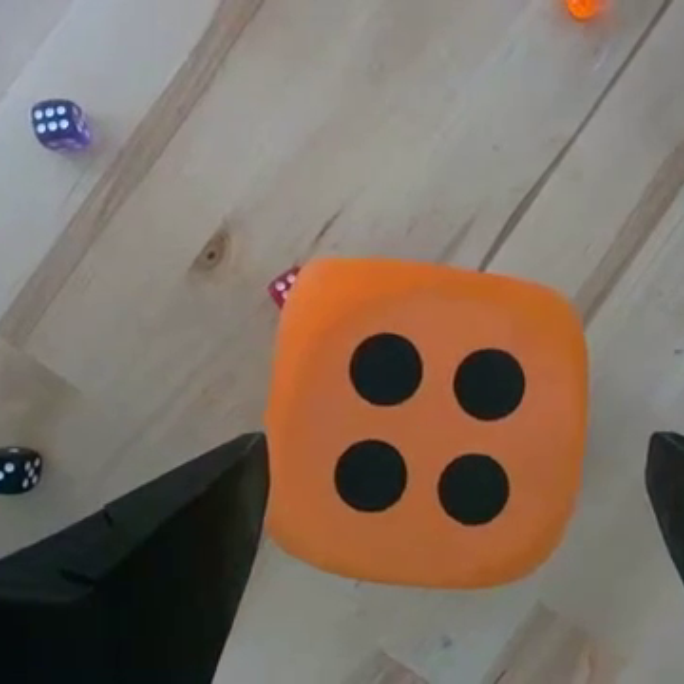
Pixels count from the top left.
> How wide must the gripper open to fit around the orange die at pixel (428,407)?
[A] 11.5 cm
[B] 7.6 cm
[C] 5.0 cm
B
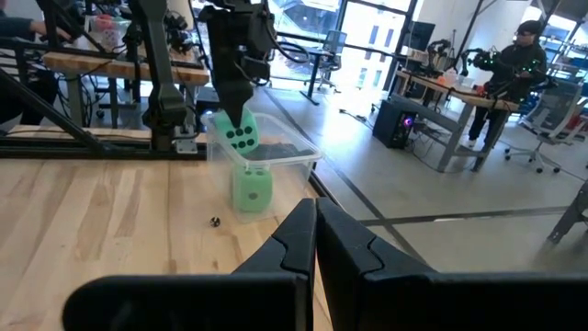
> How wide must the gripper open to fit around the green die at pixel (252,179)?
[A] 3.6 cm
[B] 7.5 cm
B
